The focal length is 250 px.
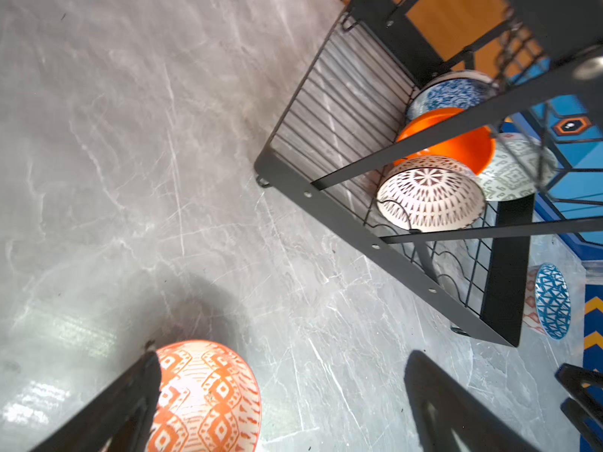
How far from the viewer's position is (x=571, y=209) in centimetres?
60.0

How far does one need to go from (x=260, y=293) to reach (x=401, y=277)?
0.604ft

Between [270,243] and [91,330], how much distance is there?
175 mm

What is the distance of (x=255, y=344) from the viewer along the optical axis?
0.871ft

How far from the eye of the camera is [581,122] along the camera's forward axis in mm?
446

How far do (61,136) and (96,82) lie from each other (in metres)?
0.059

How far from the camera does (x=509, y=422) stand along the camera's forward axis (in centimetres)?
45.3

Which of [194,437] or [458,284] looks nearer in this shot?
[194,437]

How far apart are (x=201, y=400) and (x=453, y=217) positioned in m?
0.347

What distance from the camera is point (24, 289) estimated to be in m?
0.184

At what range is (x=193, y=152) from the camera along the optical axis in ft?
0.845

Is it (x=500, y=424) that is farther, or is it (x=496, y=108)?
(x=496, y=108)

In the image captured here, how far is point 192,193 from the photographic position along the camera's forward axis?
25.2 centimetres

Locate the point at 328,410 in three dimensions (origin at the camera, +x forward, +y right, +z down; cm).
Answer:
(29.7, 2.9, 19.8)

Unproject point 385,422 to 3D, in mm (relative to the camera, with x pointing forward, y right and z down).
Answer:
(332, 104, 233)

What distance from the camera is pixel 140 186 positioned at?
231 millimetres

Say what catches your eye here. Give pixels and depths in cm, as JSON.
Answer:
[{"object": "orange-white geometric bowl", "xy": [206, 394], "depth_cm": 22.8}, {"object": "counter", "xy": [49, 156], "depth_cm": 20.0}]
